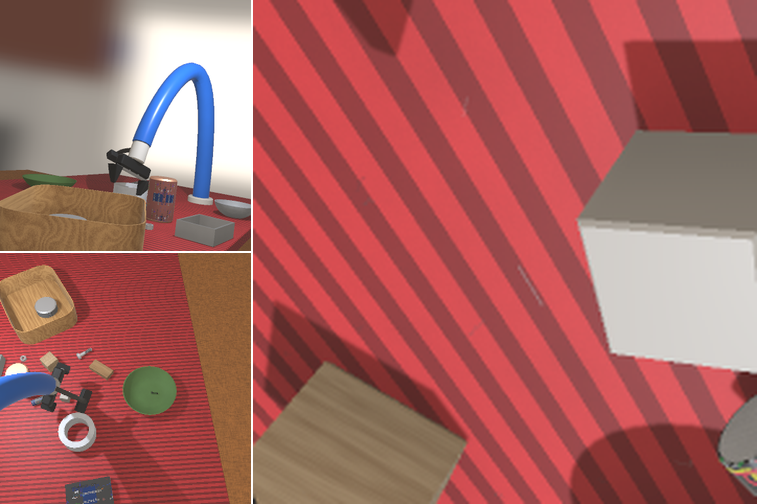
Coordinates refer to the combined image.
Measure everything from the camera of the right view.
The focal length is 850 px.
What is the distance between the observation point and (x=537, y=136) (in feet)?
0.530

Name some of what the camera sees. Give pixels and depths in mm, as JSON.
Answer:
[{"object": "cube", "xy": [345, 492], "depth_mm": 222}, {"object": "block", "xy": [698, 247], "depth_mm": 122}]

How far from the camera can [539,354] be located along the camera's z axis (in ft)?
0.663

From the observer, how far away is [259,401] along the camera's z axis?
0.280m

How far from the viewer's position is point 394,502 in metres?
0.223

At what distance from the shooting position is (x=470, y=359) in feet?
0.708

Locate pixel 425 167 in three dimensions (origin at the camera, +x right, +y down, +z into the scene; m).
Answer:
(-0.016, -0.017, 0.180)

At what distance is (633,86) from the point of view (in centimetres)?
14.5

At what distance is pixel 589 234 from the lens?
131 millimetres

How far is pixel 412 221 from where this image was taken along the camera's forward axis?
19.3 cm
